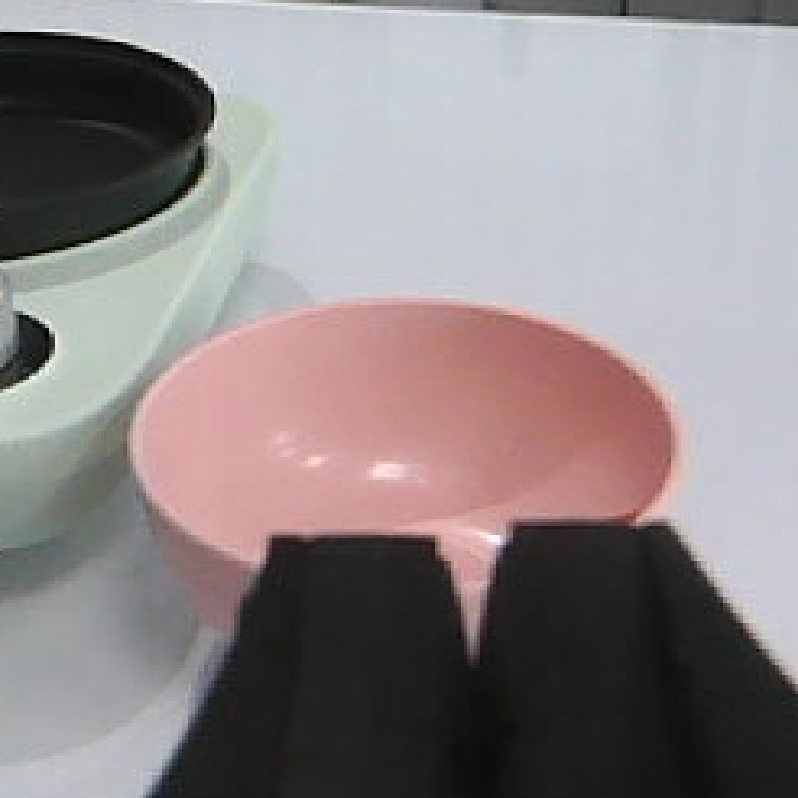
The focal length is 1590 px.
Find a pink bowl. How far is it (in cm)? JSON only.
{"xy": [374, 413], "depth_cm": 43.8}
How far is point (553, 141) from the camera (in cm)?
72.9
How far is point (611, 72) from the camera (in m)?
0.817
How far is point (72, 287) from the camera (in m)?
0.450
